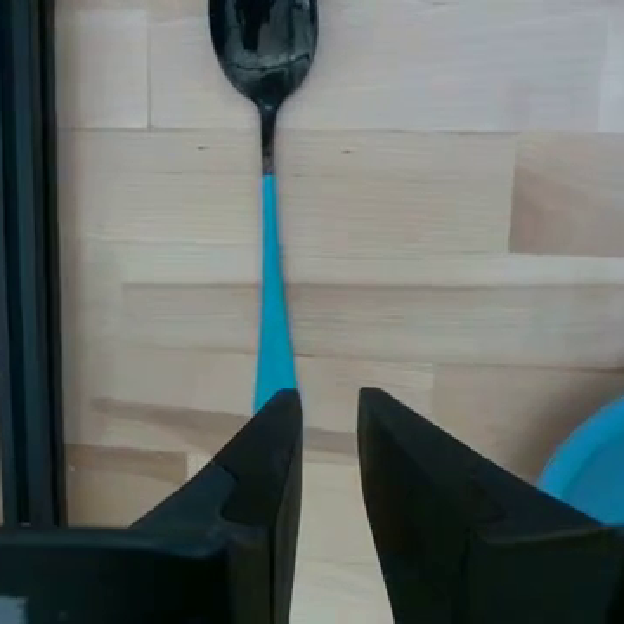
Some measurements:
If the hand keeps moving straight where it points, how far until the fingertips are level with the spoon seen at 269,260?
12.9 cm

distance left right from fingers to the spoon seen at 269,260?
1.1 cm left

